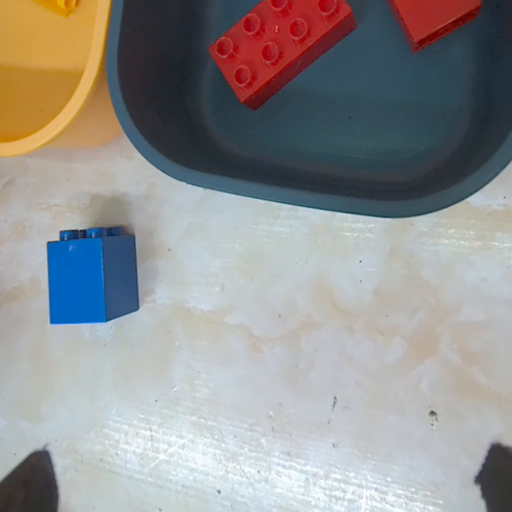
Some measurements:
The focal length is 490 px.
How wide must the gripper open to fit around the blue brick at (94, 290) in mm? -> Around 42 millimeters, I'd say.
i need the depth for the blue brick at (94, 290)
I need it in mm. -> It's 237 millimeters away.
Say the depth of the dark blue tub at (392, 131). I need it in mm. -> I'd estimate 232 millimeters.
